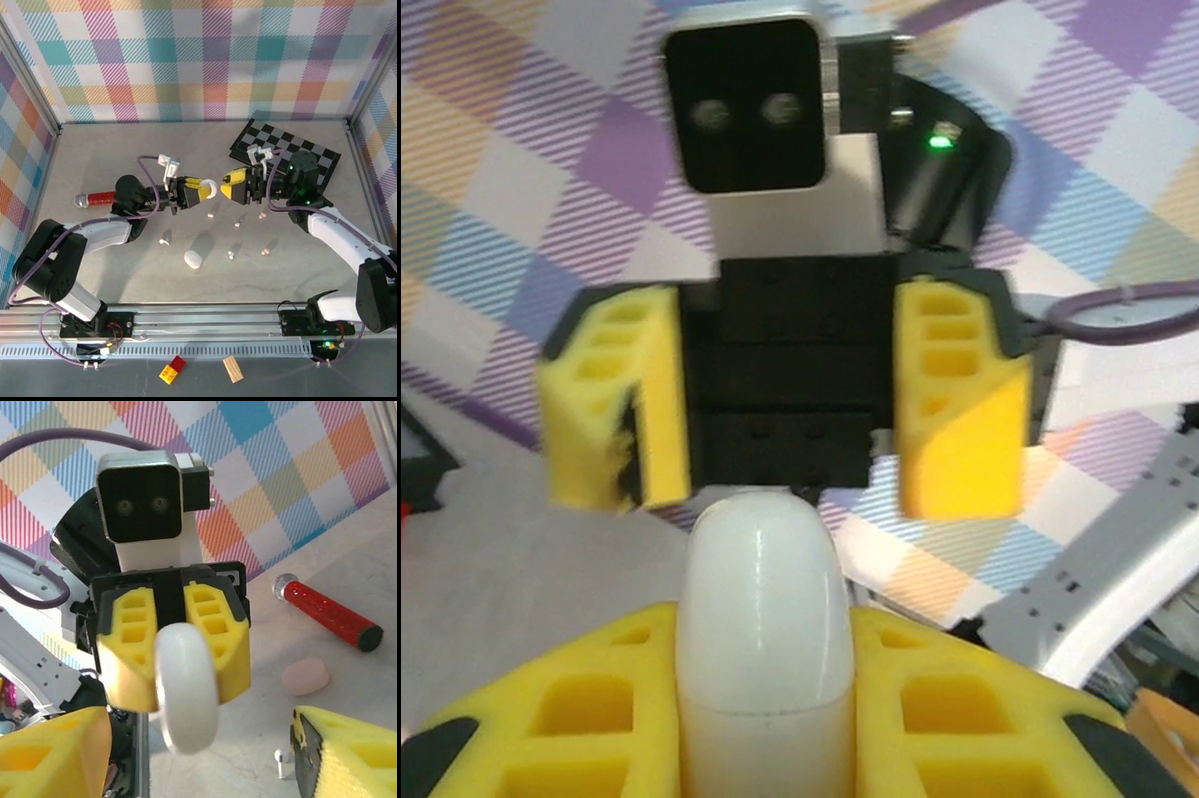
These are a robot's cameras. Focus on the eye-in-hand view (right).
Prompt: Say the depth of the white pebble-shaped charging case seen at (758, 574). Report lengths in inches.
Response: ~2.8 inches.

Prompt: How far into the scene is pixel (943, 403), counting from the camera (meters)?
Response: ~0.119 meters.

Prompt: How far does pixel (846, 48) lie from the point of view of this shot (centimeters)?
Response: ~15.4 centimeters.

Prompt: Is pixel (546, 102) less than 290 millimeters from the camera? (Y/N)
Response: N.

